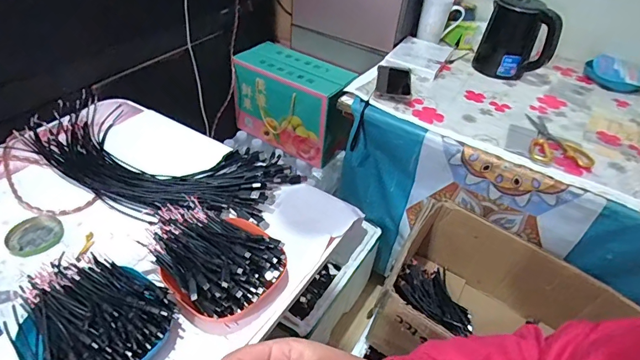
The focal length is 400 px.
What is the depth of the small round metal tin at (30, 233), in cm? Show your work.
Edges: (6, 247), (62, 224)
True span across the line of sight: about 8.4 cm
Span in pixels = sqrt((62 - 6)^2 + (247 - 224)^2) = 61 px
Distance = focal length * true span / span in pixels = 400 * 8.4 / 61 = 55.1 cm
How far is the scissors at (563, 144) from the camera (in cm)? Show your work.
Edges: (524, 114), (593, 166)
True span across the line of sight: about 17.0 cm
Span in pixels = sqrt((593 - 524)^2 + (166 - 114)^2) = 86 px
Distance = focal length * true span / span in pixels = 400 * 17.0 / 86 = 79.1 cm
